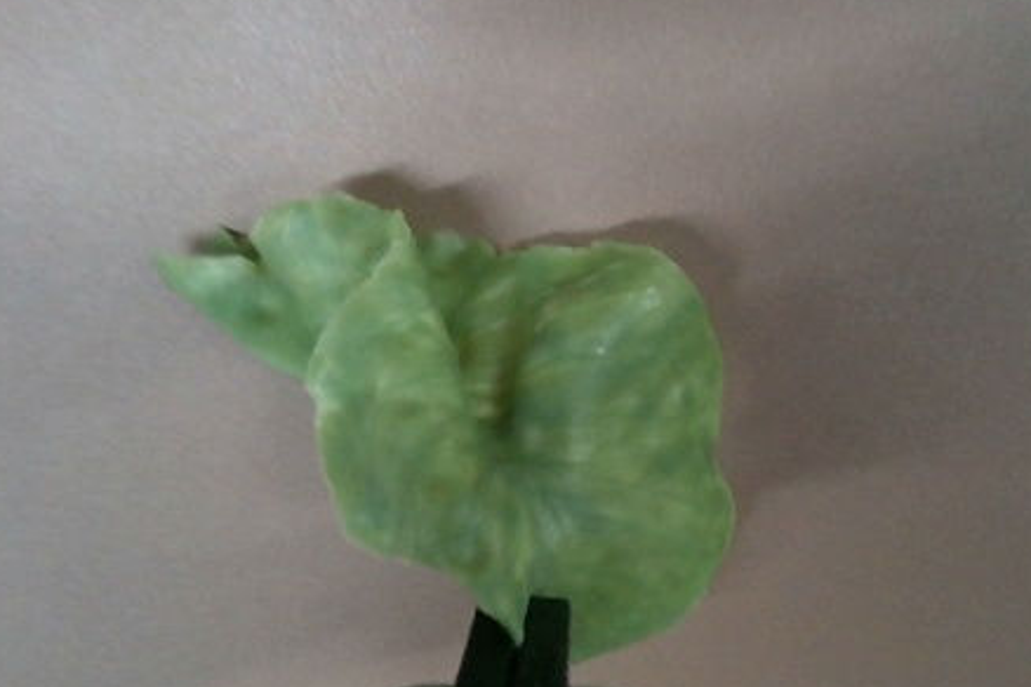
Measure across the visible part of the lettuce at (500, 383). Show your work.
True size ≈ 10.4 cm
Endpoints: (375, 207), (673, 625)
Apparent size = √((673 - 375)² + (625 - 207)²) = 513 px
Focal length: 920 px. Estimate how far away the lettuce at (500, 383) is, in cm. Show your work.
Depth = focal length · true size / apparent size = 920 · 10.4 / 513 = 18.7 cm
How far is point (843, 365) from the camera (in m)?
0.201
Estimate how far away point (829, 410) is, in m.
0.205
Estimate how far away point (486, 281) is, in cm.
18.2
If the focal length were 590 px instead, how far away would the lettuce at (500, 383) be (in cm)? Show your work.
Depth = focal length · true size / apparent size = 590 · 10.4 / 513 = 12.0 cm
